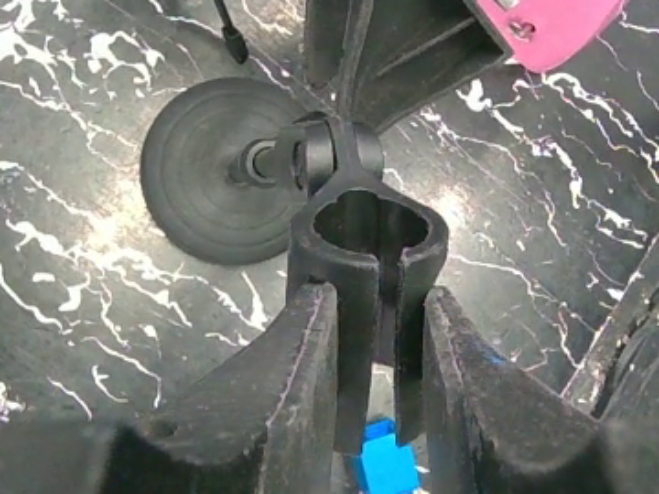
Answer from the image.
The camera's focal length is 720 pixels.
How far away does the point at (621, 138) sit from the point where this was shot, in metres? 0.525 m.
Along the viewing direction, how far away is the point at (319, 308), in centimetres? 12.3 cm.
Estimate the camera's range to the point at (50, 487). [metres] 0.034 m.
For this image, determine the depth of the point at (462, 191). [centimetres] 49.4 cm.
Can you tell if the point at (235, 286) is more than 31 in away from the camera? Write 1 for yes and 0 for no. 0
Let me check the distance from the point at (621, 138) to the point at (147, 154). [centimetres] 34.3 cm.
